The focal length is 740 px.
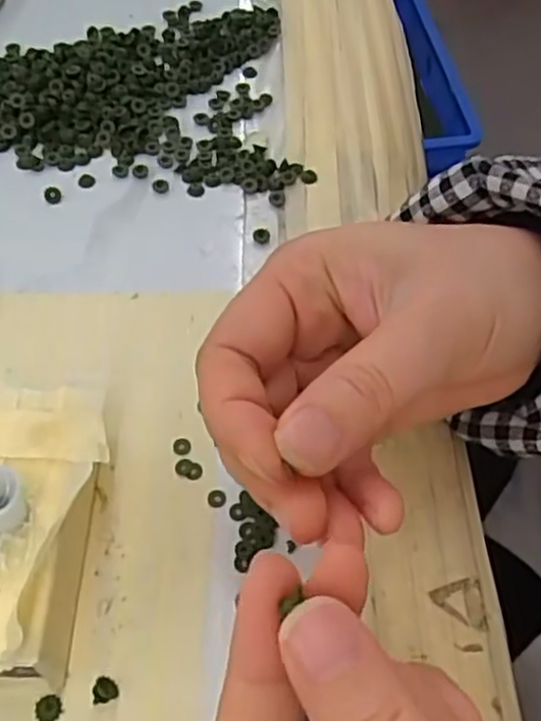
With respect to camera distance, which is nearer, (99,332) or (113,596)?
(113,596)

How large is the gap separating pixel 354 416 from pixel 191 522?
8.8 centimetres

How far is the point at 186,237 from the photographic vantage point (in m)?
0.31

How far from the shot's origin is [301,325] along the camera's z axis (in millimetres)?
205

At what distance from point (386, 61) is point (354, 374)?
0.24 metres

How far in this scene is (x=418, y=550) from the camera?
23.8 centimetres

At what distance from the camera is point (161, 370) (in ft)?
0.89

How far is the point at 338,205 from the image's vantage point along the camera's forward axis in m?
0.31

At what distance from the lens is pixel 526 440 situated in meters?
0.24

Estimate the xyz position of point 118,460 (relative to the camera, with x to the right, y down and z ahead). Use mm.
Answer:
(-51, 33, 252)

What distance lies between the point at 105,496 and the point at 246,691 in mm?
105

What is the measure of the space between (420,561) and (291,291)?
9.8 centimetres

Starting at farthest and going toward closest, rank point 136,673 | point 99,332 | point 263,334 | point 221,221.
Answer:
point 221,221, point 99,332, point 136,673, point 263,334

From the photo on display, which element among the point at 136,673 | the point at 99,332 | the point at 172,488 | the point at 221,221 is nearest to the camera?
the point at 136,673

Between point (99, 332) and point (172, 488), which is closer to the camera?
point (172, 488)

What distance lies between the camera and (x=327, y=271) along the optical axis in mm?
205

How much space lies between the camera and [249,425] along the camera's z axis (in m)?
0.18

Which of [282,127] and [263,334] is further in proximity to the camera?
[282,127]

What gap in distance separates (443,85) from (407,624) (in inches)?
35.48

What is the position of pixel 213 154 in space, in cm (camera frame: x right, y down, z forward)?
(-2.6, -9.3, 32.8)

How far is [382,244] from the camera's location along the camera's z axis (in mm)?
209

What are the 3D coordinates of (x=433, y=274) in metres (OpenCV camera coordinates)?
(0.045, -0.024, 0.201)

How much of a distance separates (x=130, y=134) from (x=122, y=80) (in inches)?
1.25
